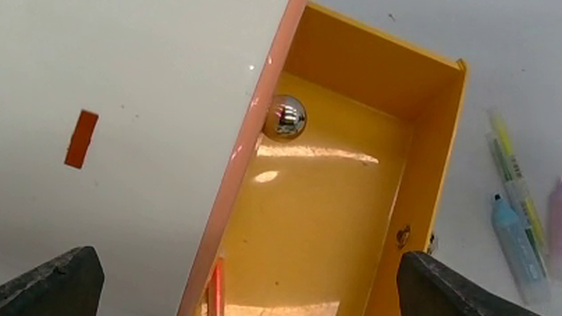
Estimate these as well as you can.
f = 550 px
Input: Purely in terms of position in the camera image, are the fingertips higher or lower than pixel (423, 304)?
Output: Higher.
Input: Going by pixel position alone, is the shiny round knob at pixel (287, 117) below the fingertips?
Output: No.
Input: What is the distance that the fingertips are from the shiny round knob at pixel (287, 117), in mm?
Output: Around 123 mm.
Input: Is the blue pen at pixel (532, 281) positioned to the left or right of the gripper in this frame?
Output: Right.
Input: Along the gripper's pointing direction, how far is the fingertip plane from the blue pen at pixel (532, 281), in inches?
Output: Around 6.7 in.
